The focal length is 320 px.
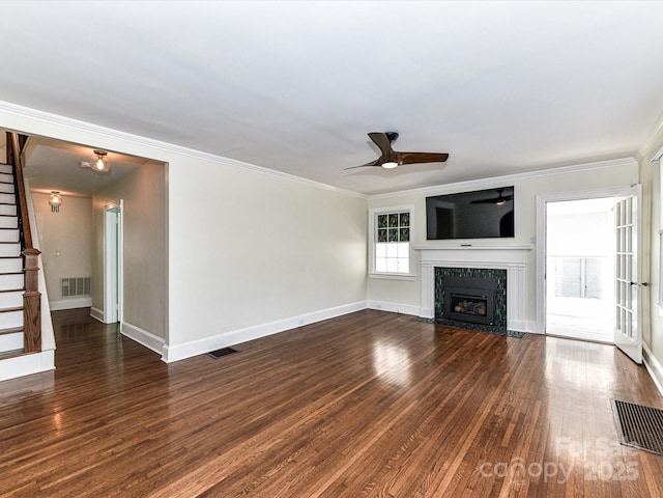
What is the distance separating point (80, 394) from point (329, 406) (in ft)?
7.56

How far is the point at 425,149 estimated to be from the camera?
12.8 ft

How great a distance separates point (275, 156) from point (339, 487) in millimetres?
3578

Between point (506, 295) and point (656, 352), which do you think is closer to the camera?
point (656, 352)

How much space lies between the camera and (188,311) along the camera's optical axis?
3.94 m

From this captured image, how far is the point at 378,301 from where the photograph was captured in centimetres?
686

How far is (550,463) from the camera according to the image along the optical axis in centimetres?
200

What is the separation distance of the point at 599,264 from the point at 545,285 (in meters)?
3.50

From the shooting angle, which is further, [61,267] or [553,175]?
[61,267]

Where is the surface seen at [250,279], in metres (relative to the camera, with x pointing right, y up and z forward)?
(-1.20, -0.45, 4.67)

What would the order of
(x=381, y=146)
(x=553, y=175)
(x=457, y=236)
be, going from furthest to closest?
(x=457, y=236)
(x=553, y=175)
(x=381, y=146)

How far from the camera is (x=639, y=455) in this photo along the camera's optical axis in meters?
2.08

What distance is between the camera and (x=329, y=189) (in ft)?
19.7

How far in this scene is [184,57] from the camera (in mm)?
2020

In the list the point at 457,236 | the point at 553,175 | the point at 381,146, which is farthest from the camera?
the point at 457,236

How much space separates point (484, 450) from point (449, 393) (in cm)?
83

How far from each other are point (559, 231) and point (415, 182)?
15.4ft

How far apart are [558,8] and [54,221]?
9026 mm

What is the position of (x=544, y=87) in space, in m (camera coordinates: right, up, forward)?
(1.61, 1.22, 2.40)

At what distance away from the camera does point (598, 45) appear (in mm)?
1893

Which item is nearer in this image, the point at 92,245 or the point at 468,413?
the point at 468,413

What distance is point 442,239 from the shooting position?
19.7 feet

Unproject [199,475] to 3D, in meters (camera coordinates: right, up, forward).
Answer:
(-0.79, -1.35, 1.90)
